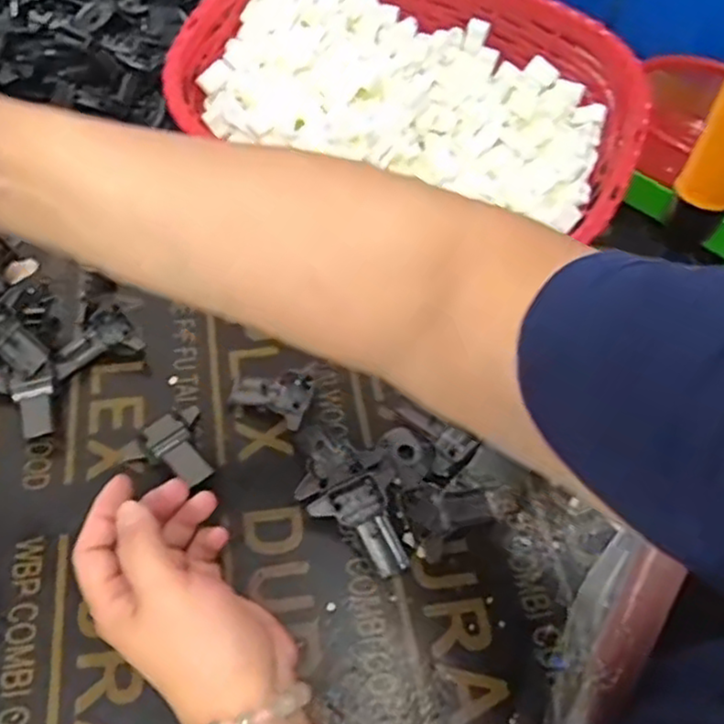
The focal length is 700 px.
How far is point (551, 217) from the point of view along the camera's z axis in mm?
520

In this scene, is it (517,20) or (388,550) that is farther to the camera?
(517,20)

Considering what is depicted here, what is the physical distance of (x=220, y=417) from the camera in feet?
1.56

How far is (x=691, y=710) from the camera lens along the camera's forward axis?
0.25m

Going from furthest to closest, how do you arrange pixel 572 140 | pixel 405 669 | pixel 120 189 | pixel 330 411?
pixel 572 140
pixel 330 411
pixel 405 669
pixel 120 189

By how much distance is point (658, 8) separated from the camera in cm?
78.7

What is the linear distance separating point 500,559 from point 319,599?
0.372 ft

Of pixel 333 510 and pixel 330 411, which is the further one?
pixel 330 411

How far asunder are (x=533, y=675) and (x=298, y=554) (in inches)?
5.82

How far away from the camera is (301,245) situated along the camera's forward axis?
0.31 metres

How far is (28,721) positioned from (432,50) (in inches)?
22.01

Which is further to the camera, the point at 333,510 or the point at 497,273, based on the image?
the point at 333,510

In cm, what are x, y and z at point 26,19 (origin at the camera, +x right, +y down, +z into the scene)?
(-29.0, -29.6, 57.0)

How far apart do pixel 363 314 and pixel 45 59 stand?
0.46 meters

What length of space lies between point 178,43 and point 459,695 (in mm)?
484

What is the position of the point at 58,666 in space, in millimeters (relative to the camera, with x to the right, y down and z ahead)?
(-169, 169, 381)

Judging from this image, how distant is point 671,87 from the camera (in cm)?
64.1

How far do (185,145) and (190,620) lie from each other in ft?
0.73

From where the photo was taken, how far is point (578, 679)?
0.40m

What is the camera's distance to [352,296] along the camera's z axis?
0.32m

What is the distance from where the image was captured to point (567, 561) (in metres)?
0.44

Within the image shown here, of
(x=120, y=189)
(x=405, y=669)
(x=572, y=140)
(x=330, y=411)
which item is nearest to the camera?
(x=120, y=189)

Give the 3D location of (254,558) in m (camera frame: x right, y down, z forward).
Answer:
(-0.067, 0.120, 0.429)
